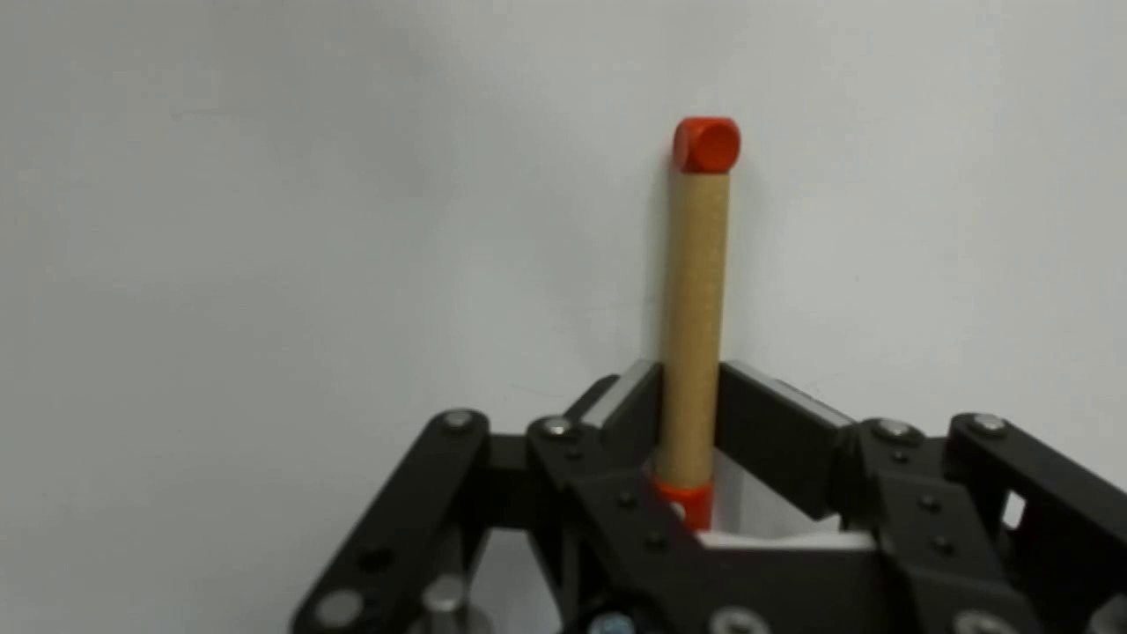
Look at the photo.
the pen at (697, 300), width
Approx. 0.5 in
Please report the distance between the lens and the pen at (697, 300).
Approx. 5.7 in
